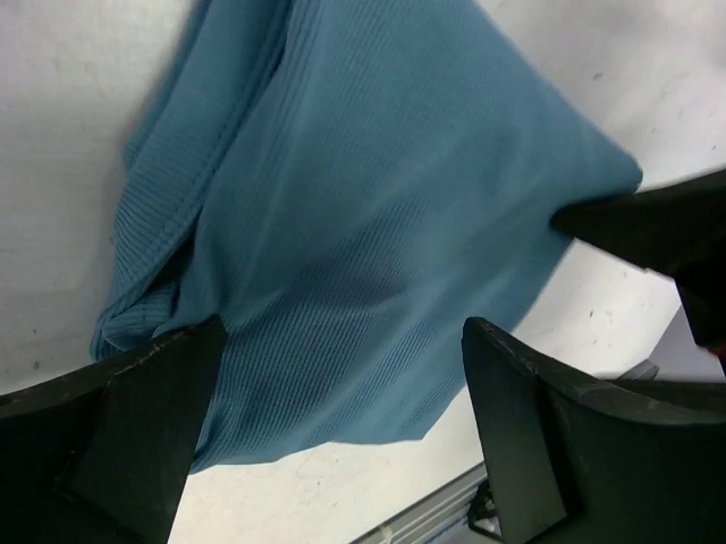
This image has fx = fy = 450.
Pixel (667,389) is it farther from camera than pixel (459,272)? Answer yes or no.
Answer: no
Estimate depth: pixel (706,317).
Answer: 19.8 centimeters
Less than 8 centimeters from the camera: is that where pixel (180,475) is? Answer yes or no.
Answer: no
